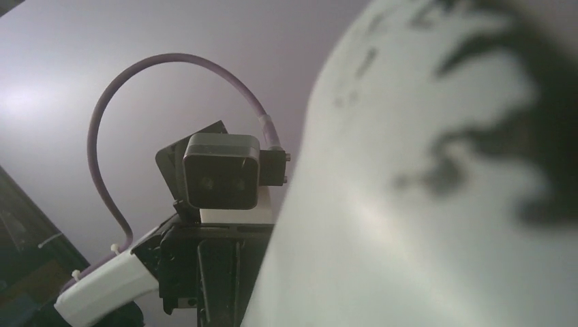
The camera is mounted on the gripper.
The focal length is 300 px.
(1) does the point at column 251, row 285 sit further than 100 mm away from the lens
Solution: yes
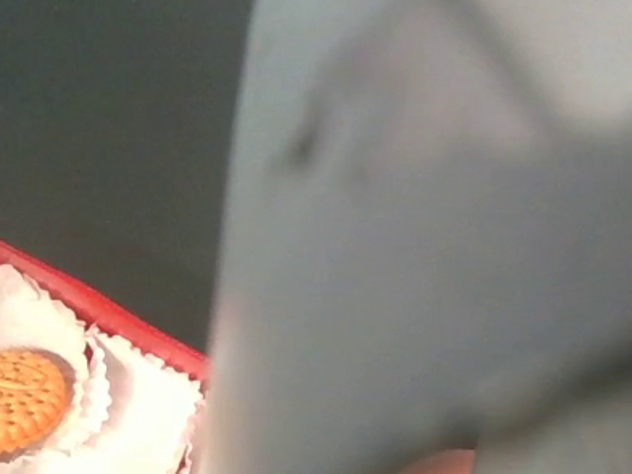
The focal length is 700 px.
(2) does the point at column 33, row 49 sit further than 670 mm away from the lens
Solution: no
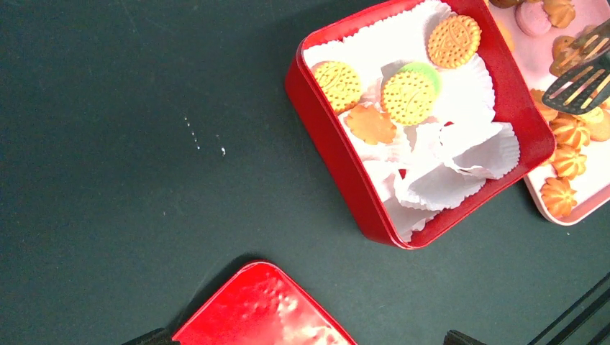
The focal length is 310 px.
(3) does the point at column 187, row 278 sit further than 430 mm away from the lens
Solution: no
